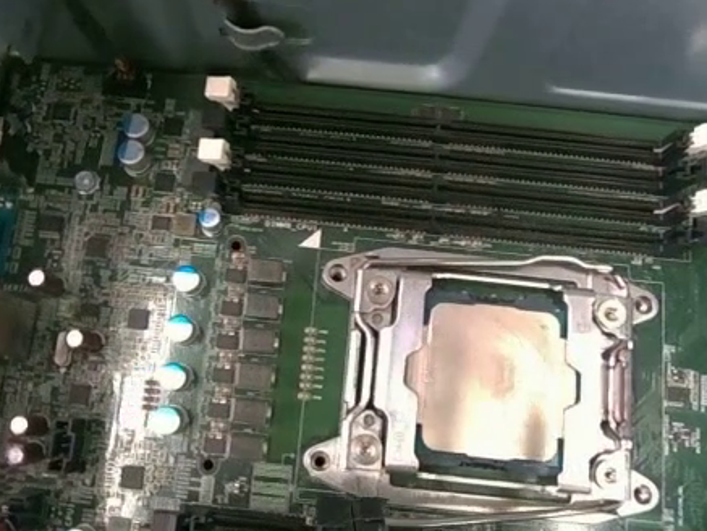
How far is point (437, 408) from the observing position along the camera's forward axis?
0.603 ft

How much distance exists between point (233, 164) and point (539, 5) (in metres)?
0.094

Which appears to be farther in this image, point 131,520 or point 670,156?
point 670,156

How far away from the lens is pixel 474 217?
202mm

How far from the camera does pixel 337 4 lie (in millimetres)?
179

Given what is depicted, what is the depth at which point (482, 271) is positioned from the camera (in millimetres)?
199

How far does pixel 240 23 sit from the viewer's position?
0.187 meters

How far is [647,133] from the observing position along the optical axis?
213mm

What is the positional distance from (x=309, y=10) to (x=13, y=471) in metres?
0.157

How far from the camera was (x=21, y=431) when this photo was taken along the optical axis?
0.553 feet

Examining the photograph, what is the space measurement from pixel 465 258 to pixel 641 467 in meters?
0.080

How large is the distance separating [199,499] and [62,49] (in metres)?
0.146

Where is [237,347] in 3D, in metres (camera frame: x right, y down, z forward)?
(-0.035, 0.024, 0.189)

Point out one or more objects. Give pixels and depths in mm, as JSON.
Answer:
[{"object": "silvery cpu cover", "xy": [385, 353], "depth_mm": 188}]

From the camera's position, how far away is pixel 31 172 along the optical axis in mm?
197

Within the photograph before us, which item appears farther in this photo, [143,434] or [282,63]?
[282,63]

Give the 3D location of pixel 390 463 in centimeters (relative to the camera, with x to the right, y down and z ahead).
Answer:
(1.0, 5.6, 18.1)
